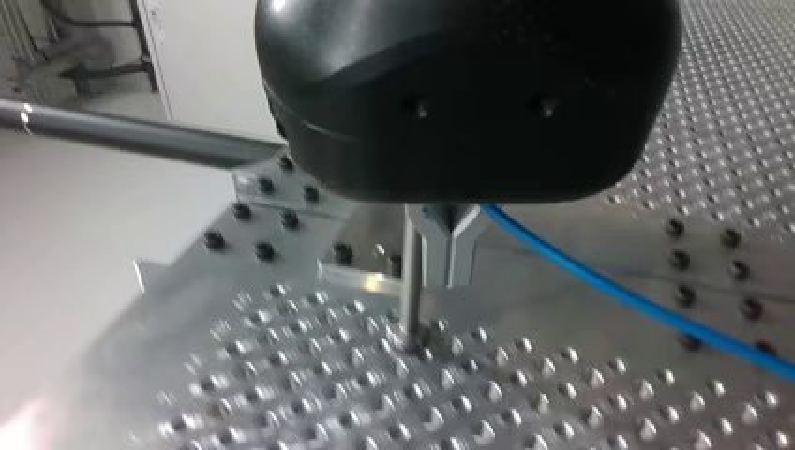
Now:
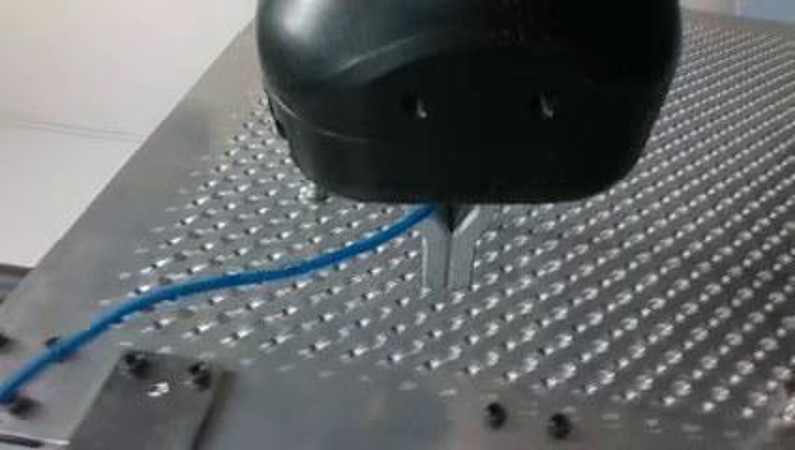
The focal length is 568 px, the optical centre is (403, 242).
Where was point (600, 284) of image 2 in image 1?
[760, 164]
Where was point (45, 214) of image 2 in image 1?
[212, 199]
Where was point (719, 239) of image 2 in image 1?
out of view
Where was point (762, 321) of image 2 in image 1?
out of view
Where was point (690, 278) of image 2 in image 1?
out of view
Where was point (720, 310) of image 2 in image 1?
out of view
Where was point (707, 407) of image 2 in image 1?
out of view
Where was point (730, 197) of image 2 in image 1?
out of view
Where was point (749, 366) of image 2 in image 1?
out of view
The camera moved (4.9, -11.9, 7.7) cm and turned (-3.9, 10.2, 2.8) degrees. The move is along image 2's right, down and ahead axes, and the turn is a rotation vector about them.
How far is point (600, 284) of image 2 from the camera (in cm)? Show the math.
Same point in image 1: (760, 164)
Lens distortion: small
With the camera's turn undone = (760, 164) rotated by (3.9, -10.2, -2.8) degrees = (631, 119)
Parallax in y = 119 − 284 = -165 px
Pixels from centre = 119 − 242 = -123 px
Depth = (focal length × move down − pixels from centre × move ahead) / parallax = (568 × (-11.9) − (-123) × 7.7) / (-165) = (-6759.2 − (-947.1)) / (-165) = -5812.1 / (-165) = 35.2 cm
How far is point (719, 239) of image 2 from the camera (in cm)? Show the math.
Same point in image 1: out of view, so can't triangulate
Estimated depth ≈ 39.6 cm
